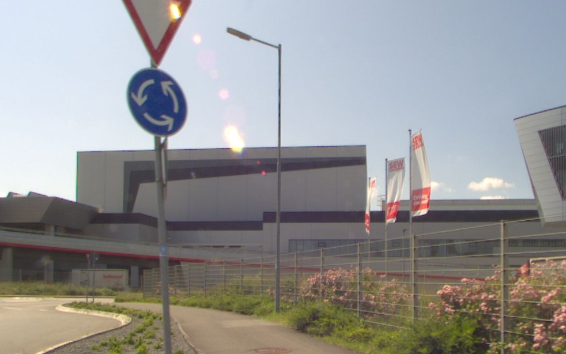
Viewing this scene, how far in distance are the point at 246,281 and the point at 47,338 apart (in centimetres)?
1102

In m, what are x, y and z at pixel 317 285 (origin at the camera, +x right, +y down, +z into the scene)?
(0.93, 2.80, 15.03)

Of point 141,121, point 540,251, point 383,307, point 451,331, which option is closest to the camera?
point 141,121

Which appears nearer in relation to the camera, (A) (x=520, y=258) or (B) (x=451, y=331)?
(A) (x=520, y=258)

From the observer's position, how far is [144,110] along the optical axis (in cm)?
507

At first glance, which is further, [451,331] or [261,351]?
[261,351]

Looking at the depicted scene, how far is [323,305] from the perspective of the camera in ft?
42.1

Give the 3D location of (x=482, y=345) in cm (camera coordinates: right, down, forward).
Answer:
(284, 230, 775)

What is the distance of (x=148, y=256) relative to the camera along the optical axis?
2479 inches

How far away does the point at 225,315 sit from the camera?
64.6ft

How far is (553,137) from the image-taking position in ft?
179

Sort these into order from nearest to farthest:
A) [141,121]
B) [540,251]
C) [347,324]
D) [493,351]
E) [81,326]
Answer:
1. [141,121]
2. [540,251]
3. [493,351]
4. [347,324]
5. [81,326]

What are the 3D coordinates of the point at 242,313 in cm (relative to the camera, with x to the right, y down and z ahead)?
(-149, 484, 2057)

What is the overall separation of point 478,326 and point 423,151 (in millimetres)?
21437

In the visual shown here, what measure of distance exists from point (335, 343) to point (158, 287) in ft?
84.2

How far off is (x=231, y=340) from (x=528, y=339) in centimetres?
636

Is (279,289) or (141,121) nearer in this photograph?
(141,121)

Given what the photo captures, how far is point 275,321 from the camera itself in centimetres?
1570

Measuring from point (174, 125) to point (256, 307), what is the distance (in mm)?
14439

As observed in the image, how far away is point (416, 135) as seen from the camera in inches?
1145

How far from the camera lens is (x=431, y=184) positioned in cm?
2814

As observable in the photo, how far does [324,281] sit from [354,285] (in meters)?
1.76

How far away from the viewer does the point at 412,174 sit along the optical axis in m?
29.5
